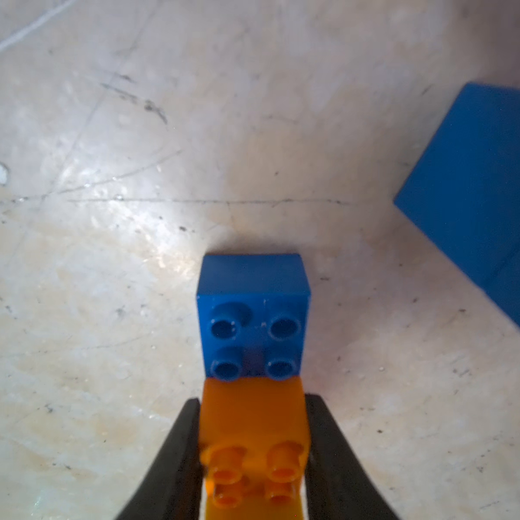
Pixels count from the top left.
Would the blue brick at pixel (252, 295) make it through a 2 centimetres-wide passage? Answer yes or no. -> no
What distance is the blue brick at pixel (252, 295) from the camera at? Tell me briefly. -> The camera is separated from the blue brick at pixel (252, 295) by 8.0 centimetres.
